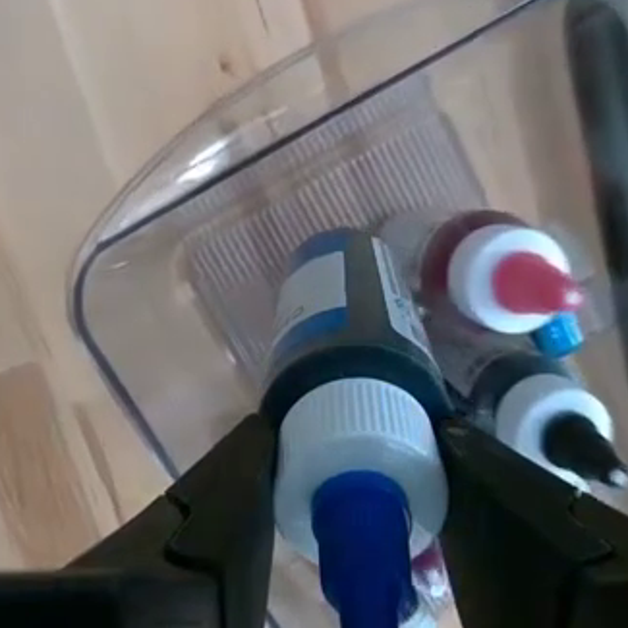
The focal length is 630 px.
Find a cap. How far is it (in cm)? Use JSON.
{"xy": [362, 522], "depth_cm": 8.4}
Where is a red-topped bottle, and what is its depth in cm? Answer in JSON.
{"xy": [487, 265], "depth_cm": 15.4}
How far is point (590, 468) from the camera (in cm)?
15.6
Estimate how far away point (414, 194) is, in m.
0.249
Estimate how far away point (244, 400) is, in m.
0.259
